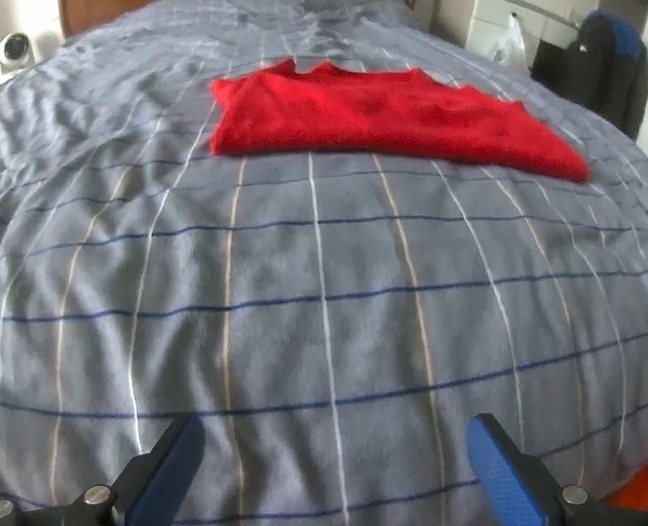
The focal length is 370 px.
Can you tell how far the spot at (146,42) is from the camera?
Approximately 85.2 cm.
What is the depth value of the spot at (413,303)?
Somewhere near 18.9 cm.
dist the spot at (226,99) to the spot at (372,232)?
Approximately 23.3 cm.
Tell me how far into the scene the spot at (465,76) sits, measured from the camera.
56.7 cm.
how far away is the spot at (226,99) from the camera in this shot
Looks like 34.3 cm.
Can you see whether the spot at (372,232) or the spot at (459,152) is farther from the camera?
The spot at (459,152), it's more distant.
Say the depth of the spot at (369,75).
The spot at (369,75) sits about 47.0 cm away.
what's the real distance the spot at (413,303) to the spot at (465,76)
Approximately 55.7 cm.
